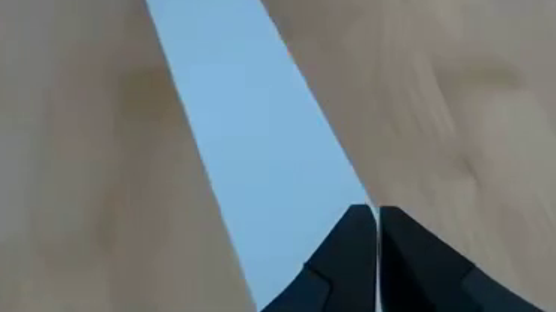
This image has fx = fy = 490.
**Question:** Straight-line distance, pixel (510, 218) to pixel (344, 306)?
1) 17.2 cm
2) 30.4 cm
**Answer:** 1) 17.2 cm

**Question:** Depth reading at pixel (510, 218)?
1) 9.7 cm
2) 20.8 cm
3) 4.5 cm
4) 44.7 cm
**Answer:** 2) 20.8 cm

**Question:** Need to know the nearer one: pixel (48, 178) or pixel (120, 302).
1) pixel (48, 178)
2) pixel (120, 302)
**Answer:** 2) pixel (120, 302)

**Question:** Pixel (453, 167) is how far from the camera?
1) 10.7 cm
2) 22.4 cm
**Answer:** 2) 22.4 cm

